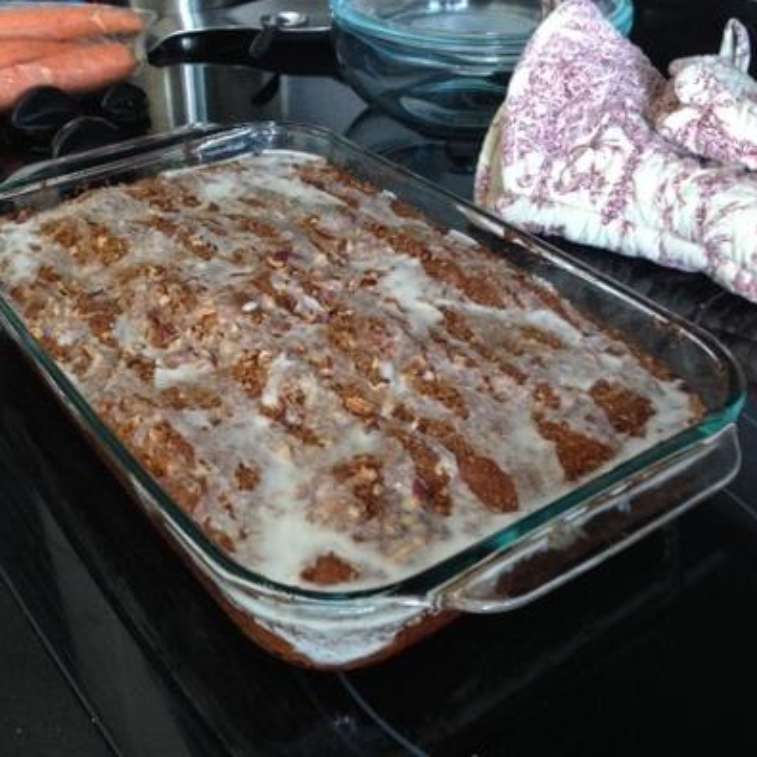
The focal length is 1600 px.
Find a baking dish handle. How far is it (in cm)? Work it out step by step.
Location: (596, 527)
Edge pixels: (447, 608), (738, 447)
Size in pixels = √((738 − 447)² + (608 − 447)²) = 333 px
Physical size ≈ 13.6 cm
Depth = focal length × physical size ÷ size in pixels = 1600 × 13.6 ÷ 333 = 65.3 cm
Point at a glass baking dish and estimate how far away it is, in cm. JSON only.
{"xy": [474, 566], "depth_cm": 61.9}
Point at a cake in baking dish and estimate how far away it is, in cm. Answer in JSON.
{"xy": [326, 365], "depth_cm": 76.1}
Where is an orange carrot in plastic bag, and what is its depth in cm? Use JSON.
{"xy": [4, 83], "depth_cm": 114.1}
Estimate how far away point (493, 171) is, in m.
0.961
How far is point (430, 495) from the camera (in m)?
0.689
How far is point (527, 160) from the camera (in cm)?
92.6
